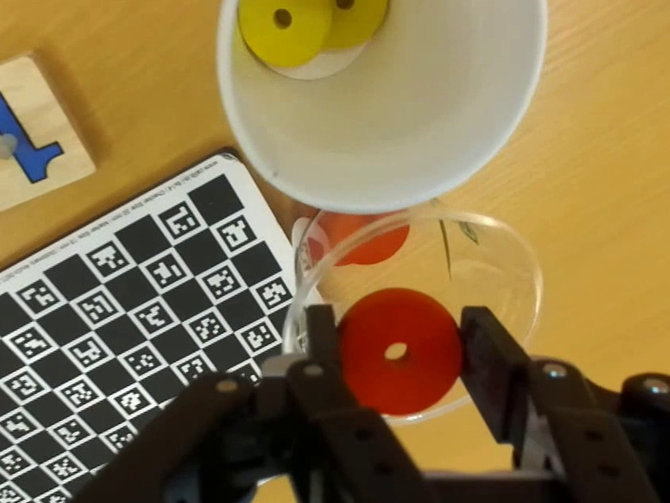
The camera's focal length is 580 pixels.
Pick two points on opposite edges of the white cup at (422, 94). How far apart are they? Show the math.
True size ≈ 8.9 cm
Edges: (220, 94), (533, 94)
Size in the image = 533 - 220 = 313 px
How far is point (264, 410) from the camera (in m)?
0.120
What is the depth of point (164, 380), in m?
0.318
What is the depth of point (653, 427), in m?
0.114
